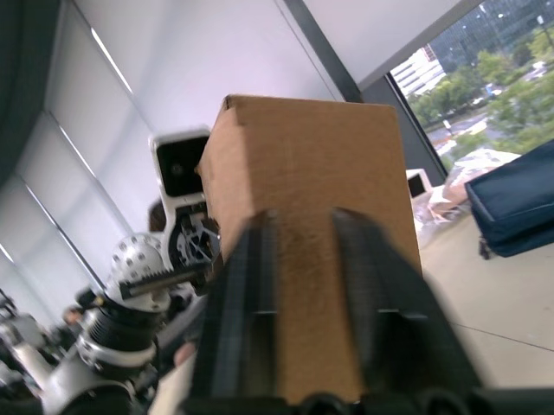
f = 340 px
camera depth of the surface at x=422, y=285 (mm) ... 70
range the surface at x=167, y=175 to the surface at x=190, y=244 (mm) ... 48
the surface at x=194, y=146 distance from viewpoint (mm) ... 226
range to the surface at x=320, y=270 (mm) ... 109
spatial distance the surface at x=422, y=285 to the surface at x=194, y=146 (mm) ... 187
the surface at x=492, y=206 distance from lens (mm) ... 447
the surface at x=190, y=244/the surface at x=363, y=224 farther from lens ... surface at x=190, y=244
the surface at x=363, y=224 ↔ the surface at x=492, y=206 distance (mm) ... 448
